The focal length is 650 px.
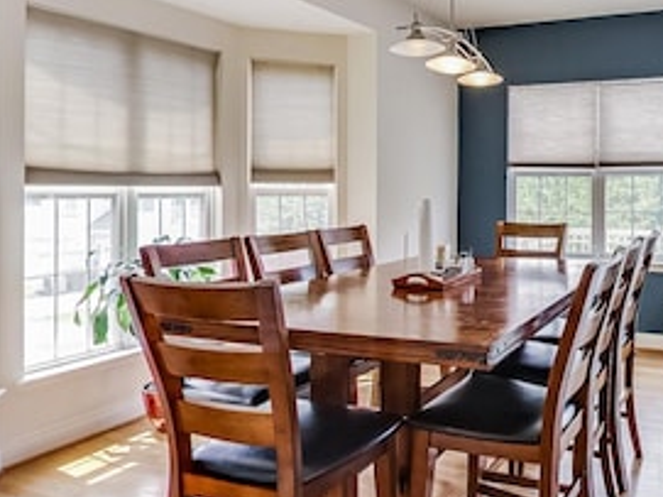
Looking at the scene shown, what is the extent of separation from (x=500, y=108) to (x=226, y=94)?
2.15 metres

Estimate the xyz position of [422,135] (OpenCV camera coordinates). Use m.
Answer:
(0.69, -0.84, 4.82)

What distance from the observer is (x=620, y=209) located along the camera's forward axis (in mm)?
4593

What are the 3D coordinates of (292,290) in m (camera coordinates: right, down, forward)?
(-0.11, 0.14, 2.43)

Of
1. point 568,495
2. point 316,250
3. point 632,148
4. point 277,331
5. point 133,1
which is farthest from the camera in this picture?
point 632,148

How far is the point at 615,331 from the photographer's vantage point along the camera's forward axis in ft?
7.44

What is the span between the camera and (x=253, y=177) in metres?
4.35

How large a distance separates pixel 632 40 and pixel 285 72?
99.7 inches

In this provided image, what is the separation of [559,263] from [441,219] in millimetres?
2083

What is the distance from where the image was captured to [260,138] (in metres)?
4.35

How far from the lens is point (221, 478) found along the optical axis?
5.58ft

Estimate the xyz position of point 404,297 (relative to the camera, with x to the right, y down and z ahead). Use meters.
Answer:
(0.25, 0.16, 2.17)

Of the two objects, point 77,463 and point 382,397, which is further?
point 77,463

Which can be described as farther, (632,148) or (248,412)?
(632,148)

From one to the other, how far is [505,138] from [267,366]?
13.4ft

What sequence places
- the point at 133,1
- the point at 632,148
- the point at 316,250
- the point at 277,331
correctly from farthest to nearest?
the point at 632,148
the point at 133,1
the point at 316,250
the point at 277,331

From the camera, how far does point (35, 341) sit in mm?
3580

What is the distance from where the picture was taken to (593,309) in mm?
1676

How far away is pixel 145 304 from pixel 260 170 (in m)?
2.82

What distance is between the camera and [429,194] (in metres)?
4.95

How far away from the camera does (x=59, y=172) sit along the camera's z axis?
3499 millimetres

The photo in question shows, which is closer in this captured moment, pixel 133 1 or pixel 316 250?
pixel 316 250

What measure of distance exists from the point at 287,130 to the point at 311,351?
2.89m
